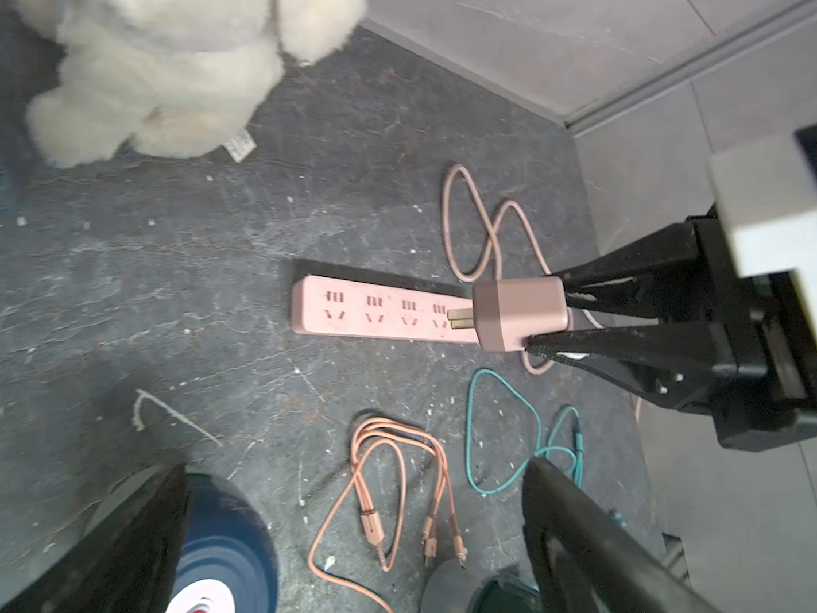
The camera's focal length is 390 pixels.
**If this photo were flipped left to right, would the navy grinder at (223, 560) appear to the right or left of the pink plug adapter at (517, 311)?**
Right.

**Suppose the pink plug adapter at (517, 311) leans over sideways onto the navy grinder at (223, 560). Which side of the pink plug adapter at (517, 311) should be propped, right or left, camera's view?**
Left.

